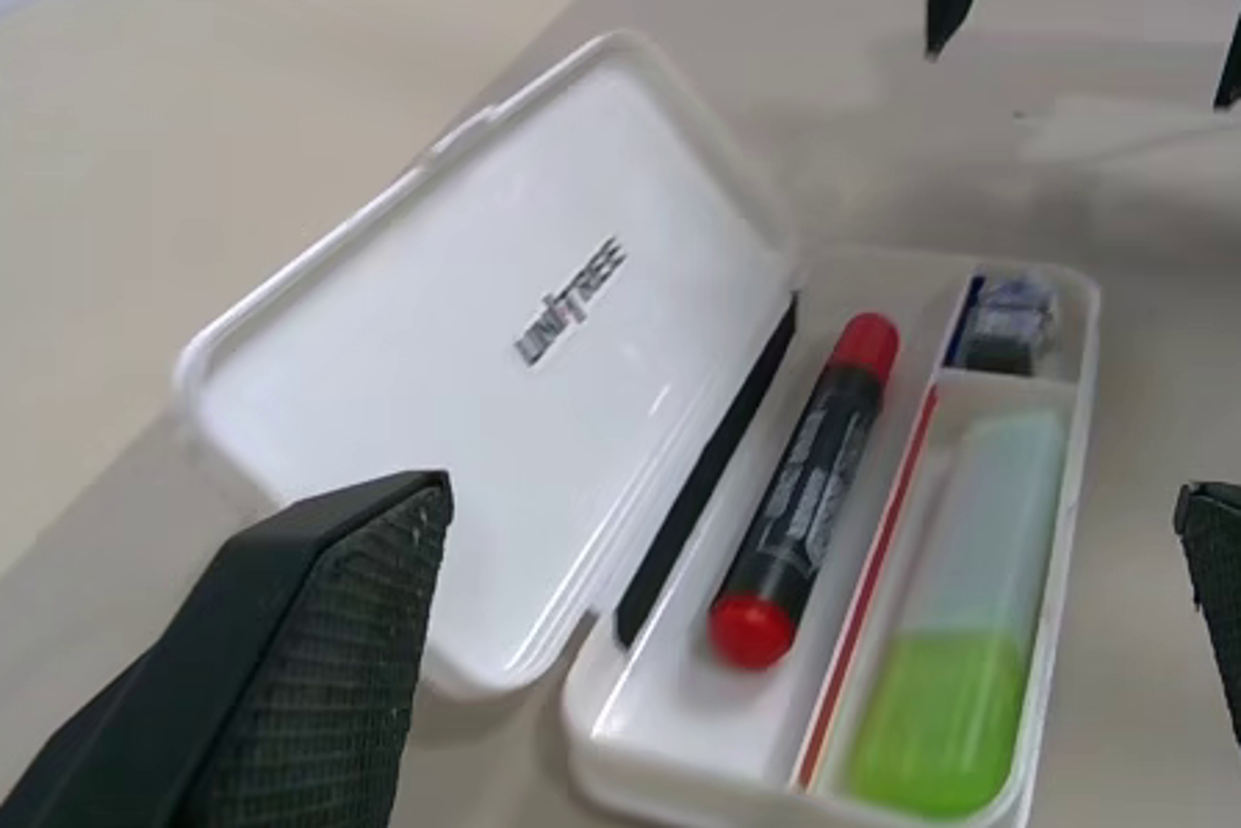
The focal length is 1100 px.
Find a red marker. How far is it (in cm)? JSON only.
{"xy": [754, 618], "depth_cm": 21.7}
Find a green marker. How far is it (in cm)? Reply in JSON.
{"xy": [932, 751], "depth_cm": 18.5}
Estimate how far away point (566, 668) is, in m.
0.23
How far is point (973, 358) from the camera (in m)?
0.29
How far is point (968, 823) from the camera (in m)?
0.18
